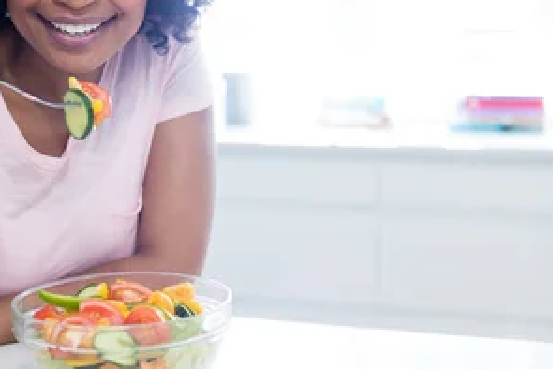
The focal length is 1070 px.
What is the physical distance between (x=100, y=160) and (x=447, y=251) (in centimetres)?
159

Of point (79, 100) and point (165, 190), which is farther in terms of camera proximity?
point (165, 190)

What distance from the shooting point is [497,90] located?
3253mm

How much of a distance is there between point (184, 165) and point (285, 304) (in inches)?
61.0

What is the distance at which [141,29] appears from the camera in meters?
1.50

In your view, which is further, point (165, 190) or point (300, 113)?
point (300, 113)

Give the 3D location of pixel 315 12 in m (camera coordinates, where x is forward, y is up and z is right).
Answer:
(3.39, 0.55, 0.13)

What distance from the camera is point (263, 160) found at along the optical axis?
2.95m

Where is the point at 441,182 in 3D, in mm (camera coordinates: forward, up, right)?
(2820, 5, 436)

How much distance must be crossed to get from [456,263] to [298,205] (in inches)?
17.9

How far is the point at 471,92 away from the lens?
3253mm

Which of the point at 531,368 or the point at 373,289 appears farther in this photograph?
the point at 373,289

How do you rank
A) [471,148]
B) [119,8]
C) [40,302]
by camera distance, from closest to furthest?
1. [40,302]
2. [119,8]
3. [471,148]

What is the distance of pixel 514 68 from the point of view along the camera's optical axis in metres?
3.24

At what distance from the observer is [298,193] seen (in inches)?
116

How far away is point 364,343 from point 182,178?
1.32 feet

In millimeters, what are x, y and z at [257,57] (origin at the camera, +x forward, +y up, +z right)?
(3449, 413, -61)

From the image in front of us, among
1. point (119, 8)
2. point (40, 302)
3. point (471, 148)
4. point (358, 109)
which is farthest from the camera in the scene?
point (358, 109)

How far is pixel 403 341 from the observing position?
1234 millimetres

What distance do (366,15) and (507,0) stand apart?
453 millimetres

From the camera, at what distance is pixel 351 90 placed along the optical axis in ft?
11.3

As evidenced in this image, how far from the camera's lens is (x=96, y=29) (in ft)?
4.34

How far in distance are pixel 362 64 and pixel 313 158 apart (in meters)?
0.64
